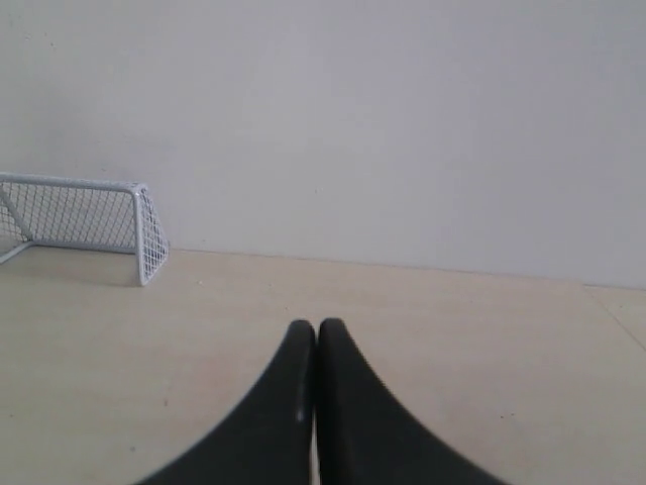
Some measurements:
Depth reading at the goal at (86,224)? Use a full sentence.
The estimated depth of the goal at (86,224) from the camera is 0.678 m.
Say the depth of the spot at pixel (470,285). Use a full sentence.
The estimated depth of the spot at pixel (470,285) from the camera is 0.677 m.
How far is the spot at pixel (431,214) from where the picture was taken? Use a full sentence.
Along the camera's viewing axis, the spot at pixel (431,214) is 0.669 m out.
The spot at pixel (40,62) is further than the spot at pixel (384,464) by how much? Use a full sentence.
Relative to the spot at pixel (384,464), the spot at pixel (40,62) is further back by 0.545 m.
In the actual world, the goal at (86,224) is how far from the spot at pixel (318,98)? Use a full sentence.
The straight-line distance between the goal at (86,224) and the spot at pixel (318,98) is 0.357 m.
How far into the scene is the spot at pixel (642,360), counting from the camera? Use a full sentence.
The camera sees the spot at pixel (642,360) at a depth of 0.538 m.
